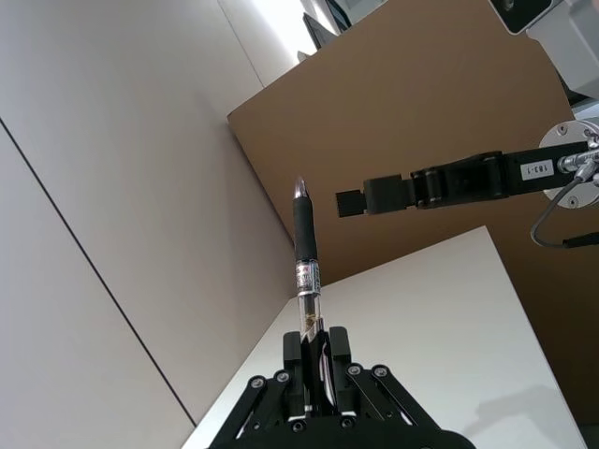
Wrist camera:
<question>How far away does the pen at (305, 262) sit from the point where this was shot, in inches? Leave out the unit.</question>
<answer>6.8</answer>
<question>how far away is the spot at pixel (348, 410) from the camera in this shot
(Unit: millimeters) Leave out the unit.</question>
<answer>141</answer>
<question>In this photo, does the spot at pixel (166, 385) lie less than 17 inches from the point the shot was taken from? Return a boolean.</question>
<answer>False</answer>
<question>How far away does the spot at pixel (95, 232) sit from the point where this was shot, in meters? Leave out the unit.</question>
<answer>0.571</answer>
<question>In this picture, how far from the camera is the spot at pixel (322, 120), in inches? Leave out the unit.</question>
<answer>35.2</answer>
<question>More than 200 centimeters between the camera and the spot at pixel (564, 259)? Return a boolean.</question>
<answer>False</answer>
